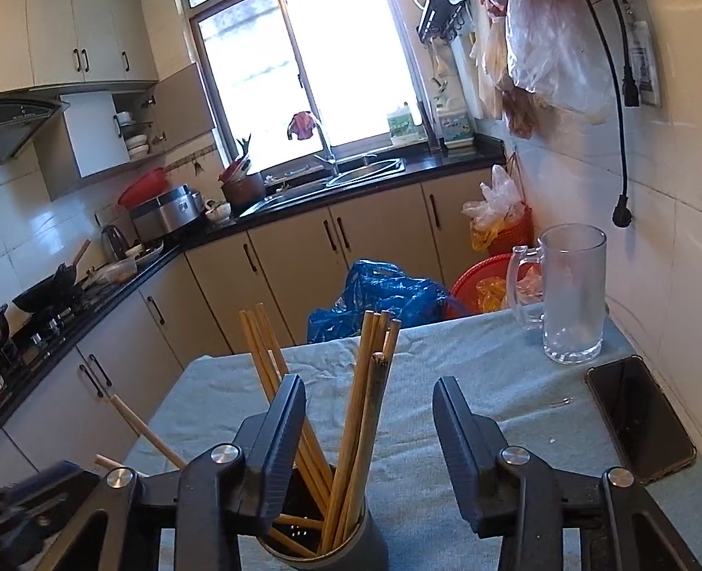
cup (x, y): (342, 551)
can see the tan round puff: No.
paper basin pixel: Not in view.
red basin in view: Yes.
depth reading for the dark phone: 25.7 centimeters.
